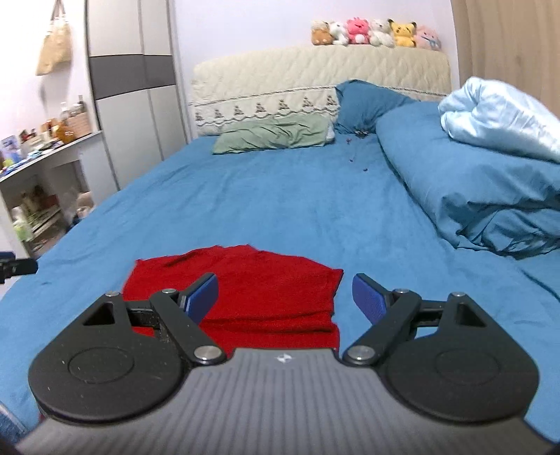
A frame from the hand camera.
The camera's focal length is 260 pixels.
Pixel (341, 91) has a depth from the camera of 136.0 centimetres.
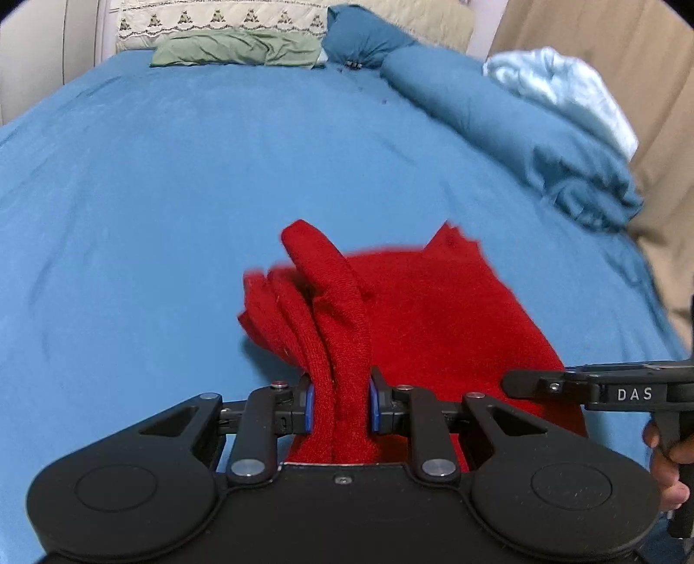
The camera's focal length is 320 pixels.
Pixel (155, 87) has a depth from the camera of 54.6 centimetres.
